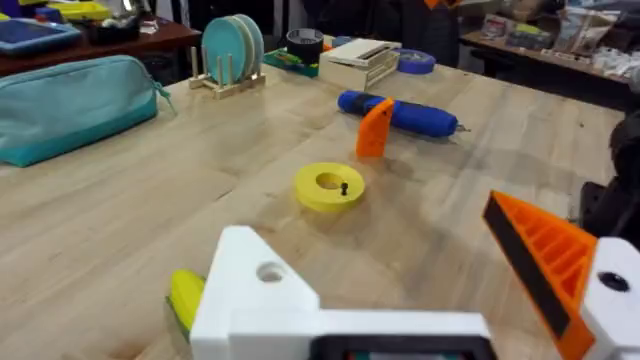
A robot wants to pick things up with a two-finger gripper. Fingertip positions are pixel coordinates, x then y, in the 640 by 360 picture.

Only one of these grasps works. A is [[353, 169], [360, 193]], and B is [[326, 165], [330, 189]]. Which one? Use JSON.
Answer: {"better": "B", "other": "finger_hits_object"}

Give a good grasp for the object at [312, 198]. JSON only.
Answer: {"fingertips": [[311, 218], [331, 185]]}

